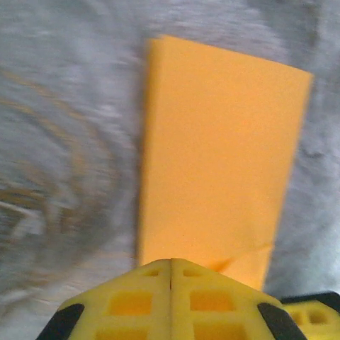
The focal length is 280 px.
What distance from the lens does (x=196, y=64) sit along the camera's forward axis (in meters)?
0.11

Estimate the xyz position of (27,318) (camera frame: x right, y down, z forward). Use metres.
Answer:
(-0.046, 0.048, 0.088)

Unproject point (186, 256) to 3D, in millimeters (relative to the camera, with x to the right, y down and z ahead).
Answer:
(8, 40, 130)

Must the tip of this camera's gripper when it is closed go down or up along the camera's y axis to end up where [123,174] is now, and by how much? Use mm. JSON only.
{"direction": "up", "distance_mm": 33}

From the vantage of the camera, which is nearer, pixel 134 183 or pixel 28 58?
pixel 28 58

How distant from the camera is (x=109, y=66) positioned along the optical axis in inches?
3.51

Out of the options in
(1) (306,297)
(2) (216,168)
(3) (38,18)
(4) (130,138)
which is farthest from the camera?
(1) (306,297)

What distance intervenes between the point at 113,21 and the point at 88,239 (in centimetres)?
7.3

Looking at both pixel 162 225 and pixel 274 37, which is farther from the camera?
pixel 274 37

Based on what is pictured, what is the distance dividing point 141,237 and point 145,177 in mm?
25

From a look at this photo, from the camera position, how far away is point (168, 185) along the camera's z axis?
0.11 meters

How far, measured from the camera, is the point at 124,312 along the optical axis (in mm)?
71

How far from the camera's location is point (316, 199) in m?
0.21

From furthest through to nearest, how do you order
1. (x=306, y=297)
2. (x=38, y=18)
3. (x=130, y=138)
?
(x=306, y=297)
(x=130, y=138)
(x=38, y=18)

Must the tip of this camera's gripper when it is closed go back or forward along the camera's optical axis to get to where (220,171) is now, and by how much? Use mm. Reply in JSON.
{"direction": "forward", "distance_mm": 38}

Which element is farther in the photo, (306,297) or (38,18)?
(306,297)

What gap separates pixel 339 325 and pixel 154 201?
0.14 metres

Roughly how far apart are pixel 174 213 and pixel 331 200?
0.18 m

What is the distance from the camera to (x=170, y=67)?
0.10 metres

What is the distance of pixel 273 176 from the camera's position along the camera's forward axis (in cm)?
16.1

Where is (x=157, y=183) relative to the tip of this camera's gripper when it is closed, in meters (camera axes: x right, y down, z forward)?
(-0.005, -0.030, 0.018)

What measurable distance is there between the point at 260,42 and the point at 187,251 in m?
0.11

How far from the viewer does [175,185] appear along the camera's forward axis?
0.12m

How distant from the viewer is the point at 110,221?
0.331ft

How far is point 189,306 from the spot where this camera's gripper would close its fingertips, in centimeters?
3.0

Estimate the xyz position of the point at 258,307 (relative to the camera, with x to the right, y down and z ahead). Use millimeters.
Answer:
(19, 30, 61)

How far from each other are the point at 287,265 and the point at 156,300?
17.1cm
